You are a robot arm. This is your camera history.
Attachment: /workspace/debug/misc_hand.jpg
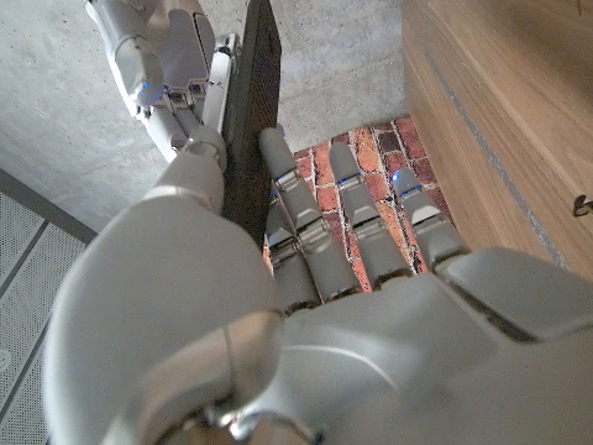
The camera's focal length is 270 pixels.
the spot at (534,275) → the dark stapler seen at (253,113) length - 0.123 meters
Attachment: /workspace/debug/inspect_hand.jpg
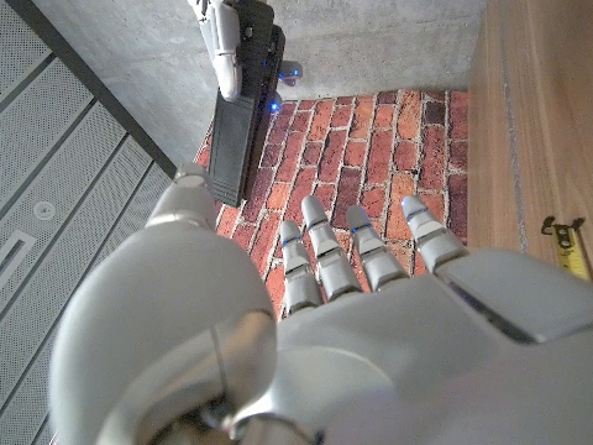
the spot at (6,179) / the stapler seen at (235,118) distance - 1.314 meters
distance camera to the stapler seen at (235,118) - 0.241 meters
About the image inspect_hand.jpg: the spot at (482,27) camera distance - 0.719 meters
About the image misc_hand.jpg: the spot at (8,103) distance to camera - 0.901 meters
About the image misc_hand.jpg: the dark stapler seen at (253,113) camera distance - 0.138 meters
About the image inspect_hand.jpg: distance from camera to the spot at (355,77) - 0.928 meters
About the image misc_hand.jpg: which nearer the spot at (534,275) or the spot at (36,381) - the spot at (534,275)
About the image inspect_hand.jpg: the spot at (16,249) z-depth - 1.064 meters
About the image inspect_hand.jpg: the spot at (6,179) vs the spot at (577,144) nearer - the spot at (577,144)
